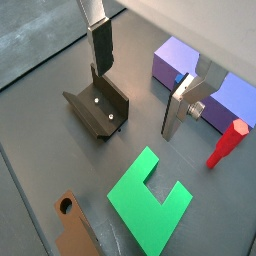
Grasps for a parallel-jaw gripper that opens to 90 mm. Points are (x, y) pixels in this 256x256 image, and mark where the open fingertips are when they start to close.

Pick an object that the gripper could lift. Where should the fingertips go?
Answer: [[217, 128], [242, 154]]

